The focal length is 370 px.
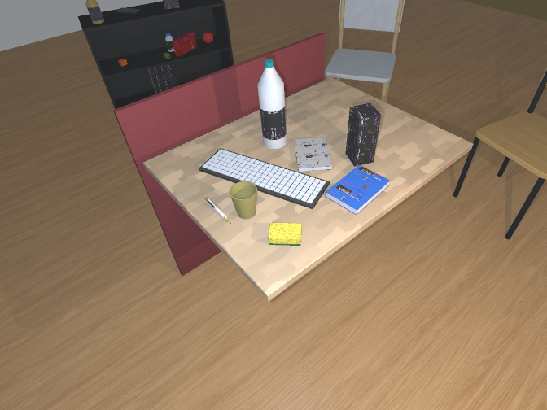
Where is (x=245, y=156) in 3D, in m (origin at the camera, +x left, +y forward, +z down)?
(0.099, 1.325, -0.172)

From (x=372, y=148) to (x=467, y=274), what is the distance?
102.3cm

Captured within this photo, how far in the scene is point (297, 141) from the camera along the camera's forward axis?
136.7cm

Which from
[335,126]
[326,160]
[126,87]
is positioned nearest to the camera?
[326,160]

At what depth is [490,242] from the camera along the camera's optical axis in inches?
77.00

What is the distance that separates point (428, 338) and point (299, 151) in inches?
40.00

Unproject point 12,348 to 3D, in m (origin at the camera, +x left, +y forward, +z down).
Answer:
(1.166, 1.719, 0.642)

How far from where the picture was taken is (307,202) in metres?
1.141

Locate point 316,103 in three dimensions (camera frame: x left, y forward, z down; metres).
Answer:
(-0.183, 1.582, -0.434)

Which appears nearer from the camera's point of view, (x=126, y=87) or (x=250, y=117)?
(x=250, y=117)

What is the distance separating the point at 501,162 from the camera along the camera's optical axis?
7.909 feet

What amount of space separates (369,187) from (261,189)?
13.44 inches

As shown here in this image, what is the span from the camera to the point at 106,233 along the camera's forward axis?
7.167 ft

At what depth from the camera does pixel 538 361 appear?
150.5 cm

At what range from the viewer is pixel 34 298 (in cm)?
189.9

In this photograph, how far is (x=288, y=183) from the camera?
120.5 centimetres

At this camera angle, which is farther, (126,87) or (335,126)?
(126,87)

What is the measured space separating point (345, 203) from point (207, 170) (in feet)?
1.590

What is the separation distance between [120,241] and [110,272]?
21.5 cm

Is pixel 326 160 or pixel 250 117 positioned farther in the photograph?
pixel 250 117

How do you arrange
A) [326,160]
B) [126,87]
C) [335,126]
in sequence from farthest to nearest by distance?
1. [126,87]
2. [335,126]
3. [326,160]

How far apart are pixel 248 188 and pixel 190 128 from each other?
509 mm

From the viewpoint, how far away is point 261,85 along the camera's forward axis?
3.981 feet
